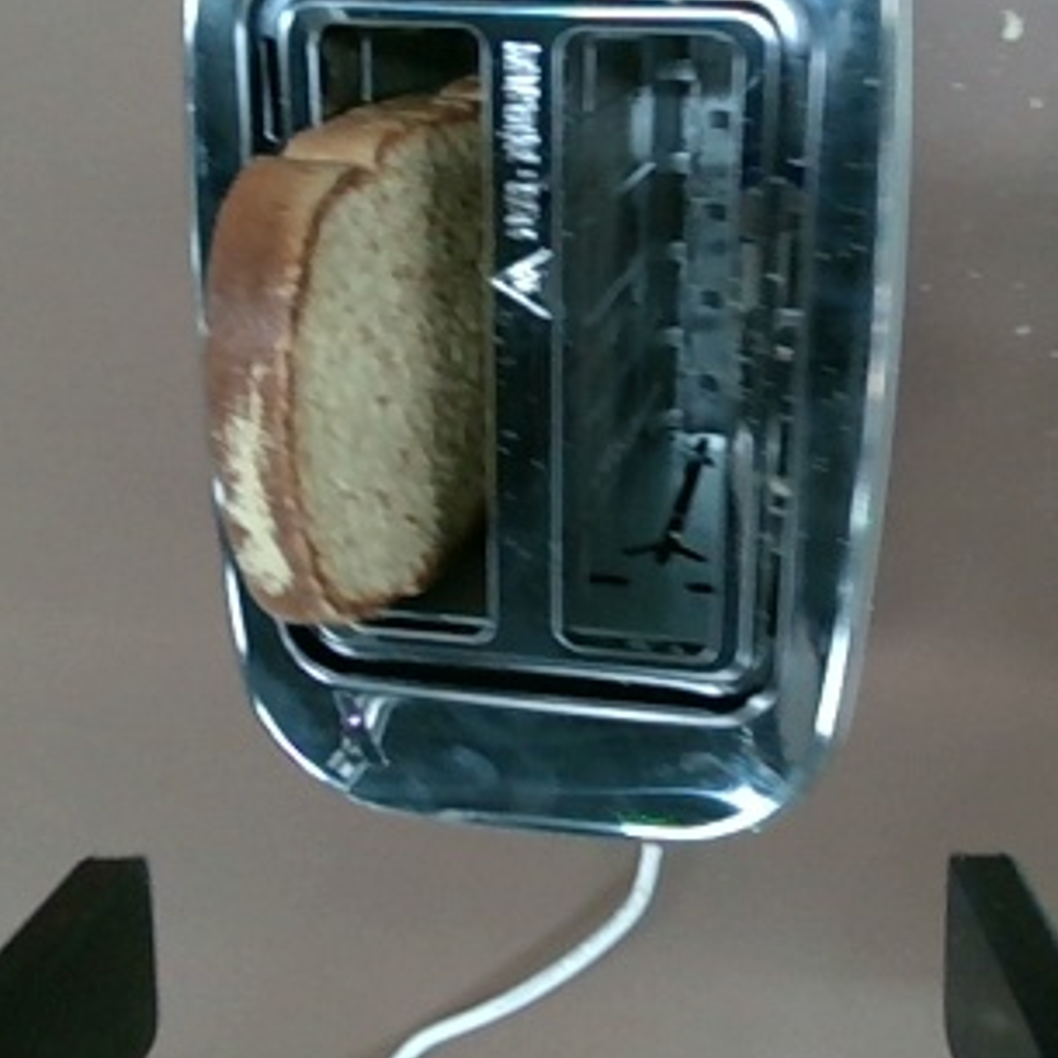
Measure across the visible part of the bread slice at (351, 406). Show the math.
Physical span ≈ 10.5 cm
Endpoints: (335, 117), (364, 619)
Span in the image = √((364 - 335)² + (619 - 117)²) = 503 px
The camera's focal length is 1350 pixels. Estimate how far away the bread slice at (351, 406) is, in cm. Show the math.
Distance = focal length × physical span / span in the image = 1350 × 10.5 / 503 = 28.2 cm
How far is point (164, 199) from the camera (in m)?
0.489
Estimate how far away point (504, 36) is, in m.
0.270
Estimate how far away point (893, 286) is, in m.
0.279
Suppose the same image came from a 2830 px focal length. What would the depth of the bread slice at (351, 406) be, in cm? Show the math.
Distance = focal length × physical span / span in the image = 2830 × 10.5 / 503 = 59.1 cm
